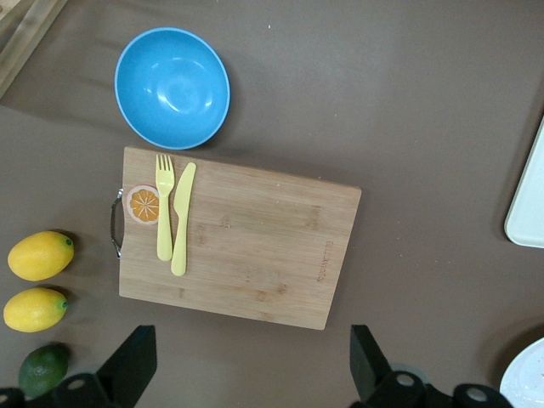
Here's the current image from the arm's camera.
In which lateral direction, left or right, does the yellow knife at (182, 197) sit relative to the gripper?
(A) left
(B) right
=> (A)
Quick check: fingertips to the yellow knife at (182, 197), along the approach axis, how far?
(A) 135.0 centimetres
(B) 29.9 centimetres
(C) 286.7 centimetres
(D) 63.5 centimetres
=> (B)
